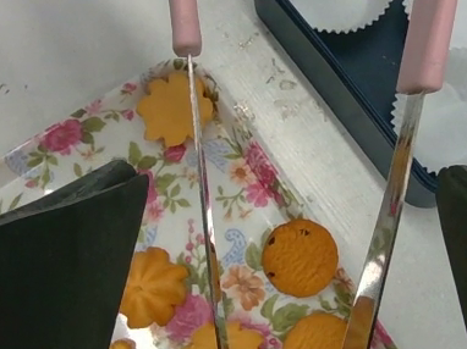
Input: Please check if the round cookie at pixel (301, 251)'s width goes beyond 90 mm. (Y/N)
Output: N.
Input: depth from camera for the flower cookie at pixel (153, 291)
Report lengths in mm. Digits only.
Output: 283
